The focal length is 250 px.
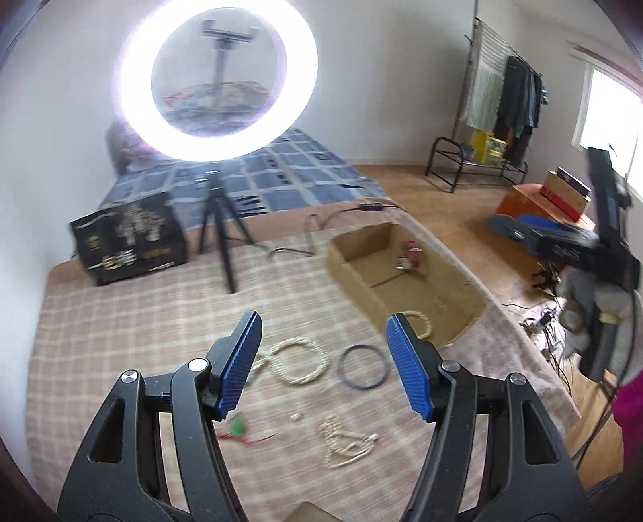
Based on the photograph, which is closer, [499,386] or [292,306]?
[499,386]

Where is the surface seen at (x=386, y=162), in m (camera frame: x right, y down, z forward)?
(0.543, -0.772, 1.967)

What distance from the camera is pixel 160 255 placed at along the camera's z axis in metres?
0.40

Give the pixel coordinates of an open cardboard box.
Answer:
(362,281)

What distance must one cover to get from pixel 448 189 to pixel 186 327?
196.7 cm

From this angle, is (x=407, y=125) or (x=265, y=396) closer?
(x=265, y=396)

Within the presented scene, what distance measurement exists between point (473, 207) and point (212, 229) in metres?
1.74

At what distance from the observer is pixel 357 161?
1.87 metres

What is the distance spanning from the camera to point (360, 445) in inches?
9.08

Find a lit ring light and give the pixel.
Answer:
[217,77]

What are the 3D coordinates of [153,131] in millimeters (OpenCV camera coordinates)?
(-218, -158, 235)

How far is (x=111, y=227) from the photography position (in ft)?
1.07

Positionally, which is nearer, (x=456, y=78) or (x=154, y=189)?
(x=154, y=189)

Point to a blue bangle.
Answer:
[363, 367]

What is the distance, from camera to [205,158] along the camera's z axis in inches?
11.95

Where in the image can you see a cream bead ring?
(295, 362)

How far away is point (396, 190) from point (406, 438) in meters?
1.55

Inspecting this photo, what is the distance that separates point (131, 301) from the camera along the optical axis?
0.34m

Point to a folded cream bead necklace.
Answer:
(345, 441)

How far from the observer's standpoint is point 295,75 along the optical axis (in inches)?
10.35

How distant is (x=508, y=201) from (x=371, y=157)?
112.7 cm

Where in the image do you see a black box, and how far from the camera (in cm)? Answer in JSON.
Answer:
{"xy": [129, 237], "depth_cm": 35.1}

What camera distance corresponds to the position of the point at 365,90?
4.885 feet
